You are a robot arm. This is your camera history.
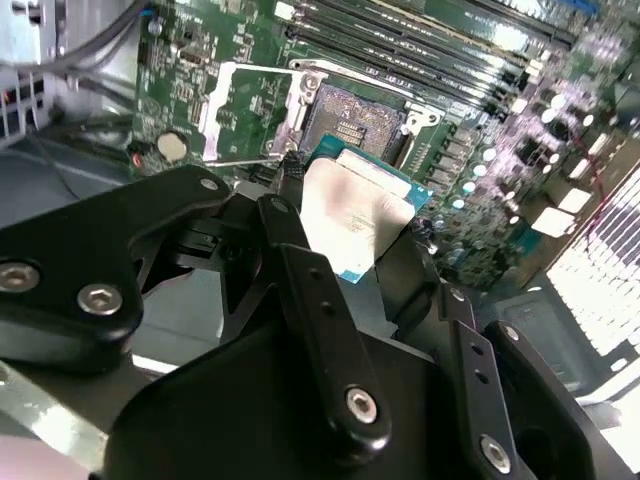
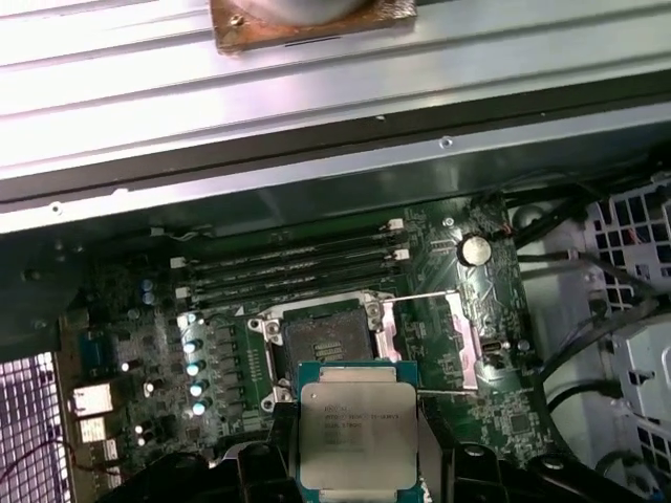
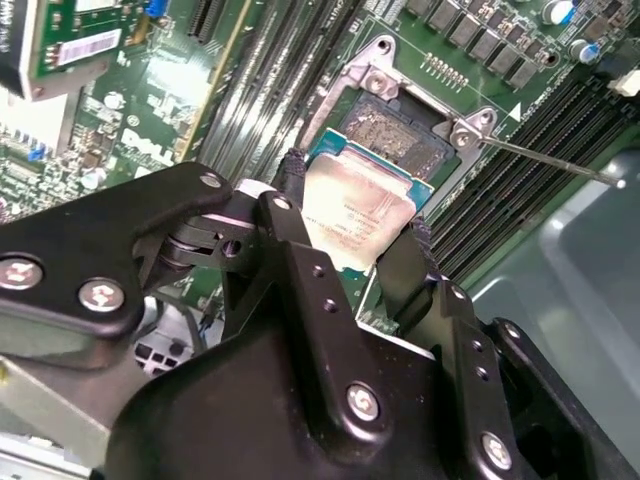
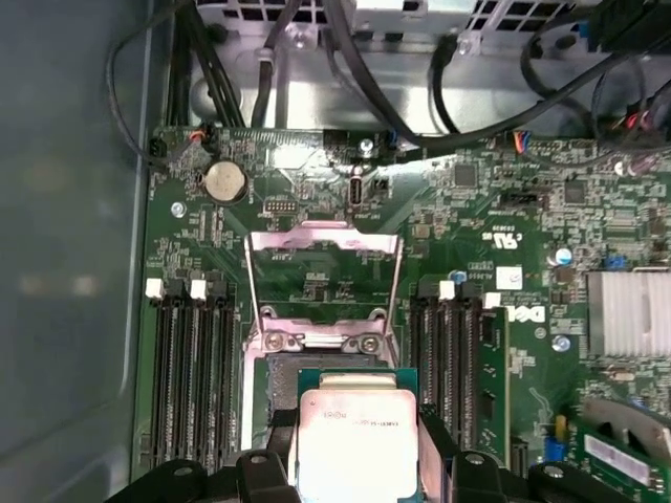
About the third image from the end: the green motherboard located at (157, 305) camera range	11.3 inches.
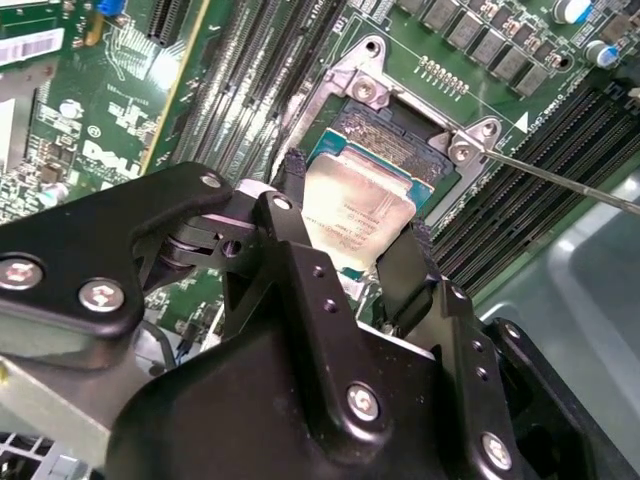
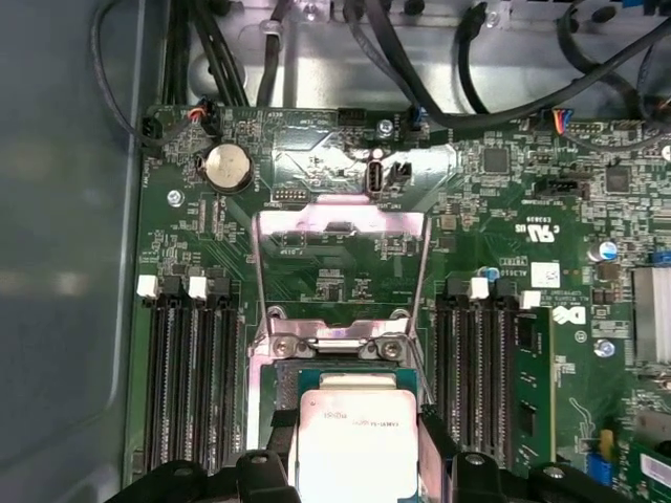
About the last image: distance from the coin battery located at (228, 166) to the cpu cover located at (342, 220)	2.2 inches.
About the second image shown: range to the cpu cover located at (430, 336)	11.4 inches.
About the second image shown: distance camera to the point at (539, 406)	11.0 inches.
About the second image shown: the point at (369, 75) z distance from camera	12.8 inches.
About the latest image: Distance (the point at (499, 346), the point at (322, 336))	3.0 inches.
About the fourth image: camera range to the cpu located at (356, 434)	5.8 inches.
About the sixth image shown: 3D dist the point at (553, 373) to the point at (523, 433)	1.3 inches.
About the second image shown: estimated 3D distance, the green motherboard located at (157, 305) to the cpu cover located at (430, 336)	7.5 inches.
